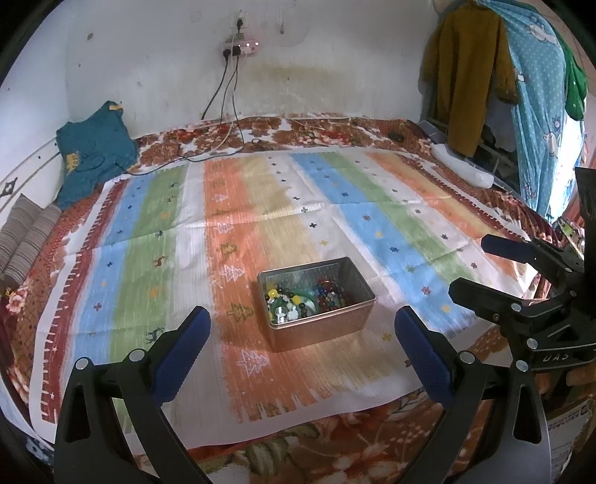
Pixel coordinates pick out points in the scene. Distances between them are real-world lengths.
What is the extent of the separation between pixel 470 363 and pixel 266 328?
0.288 m

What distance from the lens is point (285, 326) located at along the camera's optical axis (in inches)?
9.89

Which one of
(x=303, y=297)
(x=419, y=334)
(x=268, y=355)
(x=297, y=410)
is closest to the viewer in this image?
(x=419, y=334)

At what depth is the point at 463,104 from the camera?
0.812 metres

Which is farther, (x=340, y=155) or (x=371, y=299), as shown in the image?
(x=340, y=155)

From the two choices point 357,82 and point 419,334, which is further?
point 357,82

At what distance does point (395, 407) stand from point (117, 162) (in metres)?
1.104

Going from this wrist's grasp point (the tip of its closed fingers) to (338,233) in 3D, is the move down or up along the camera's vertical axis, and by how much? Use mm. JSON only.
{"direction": "up", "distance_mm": 60}

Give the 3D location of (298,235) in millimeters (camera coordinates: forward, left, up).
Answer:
(478, 7, 22)

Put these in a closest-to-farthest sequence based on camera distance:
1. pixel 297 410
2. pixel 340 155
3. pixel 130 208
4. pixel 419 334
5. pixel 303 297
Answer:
pixel 419 334
pixel 297 410
pixel 303 297
pixel 130 208
pixel 340 155

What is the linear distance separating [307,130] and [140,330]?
1.036 metres

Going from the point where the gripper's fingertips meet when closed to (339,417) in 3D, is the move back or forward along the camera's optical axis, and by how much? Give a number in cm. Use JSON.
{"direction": "forward", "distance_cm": 4.4}

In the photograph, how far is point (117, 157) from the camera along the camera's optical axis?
0.663 metres

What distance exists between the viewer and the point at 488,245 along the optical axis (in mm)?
167

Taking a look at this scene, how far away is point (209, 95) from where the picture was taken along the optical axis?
875 millimetres

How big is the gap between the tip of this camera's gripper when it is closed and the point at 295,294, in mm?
221

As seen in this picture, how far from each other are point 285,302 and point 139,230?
39.0 centimetres

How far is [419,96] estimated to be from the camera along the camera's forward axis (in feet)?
3.757

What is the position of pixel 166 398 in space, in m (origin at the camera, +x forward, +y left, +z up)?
(0.059, 0.049, -0.056)

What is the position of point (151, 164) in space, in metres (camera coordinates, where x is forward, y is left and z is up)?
(0.723, 0.599, 0.322)

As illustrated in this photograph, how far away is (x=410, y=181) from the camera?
0.765 m

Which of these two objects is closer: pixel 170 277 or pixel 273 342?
pixel 273 342

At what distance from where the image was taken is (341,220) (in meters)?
0.524

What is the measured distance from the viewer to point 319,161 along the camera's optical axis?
0.795 meters

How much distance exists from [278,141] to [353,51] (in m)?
0.724

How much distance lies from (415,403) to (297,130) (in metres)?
1.089

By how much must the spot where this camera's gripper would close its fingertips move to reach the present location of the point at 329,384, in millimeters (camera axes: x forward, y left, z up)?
(109, -33, -133)
